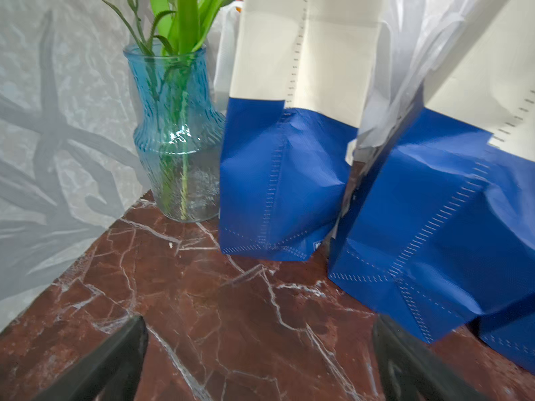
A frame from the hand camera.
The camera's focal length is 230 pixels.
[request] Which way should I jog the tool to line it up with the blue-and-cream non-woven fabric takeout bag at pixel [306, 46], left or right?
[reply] To center on the blue-and-cream non-woven fabric takeout bag at pixel [306, 46], the arm must translate right.
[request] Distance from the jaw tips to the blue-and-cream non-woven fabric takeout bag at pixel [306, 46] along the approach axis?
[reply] The forward offset of the blue-and-cream non-woven fabric takeout bag at pixel [306, 46] from the gripper's fingertips along the gripper's pointing direction is 11.0 cm.
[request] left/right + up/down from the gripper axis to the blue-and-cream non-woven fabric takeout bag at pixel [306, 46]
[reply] Aligning the claw with the blue-and-cream non-woven fabric takeout bag at pixel [306, 46] in the gripper's frame takes 3.0 cm to the right and 10.5 cm up.
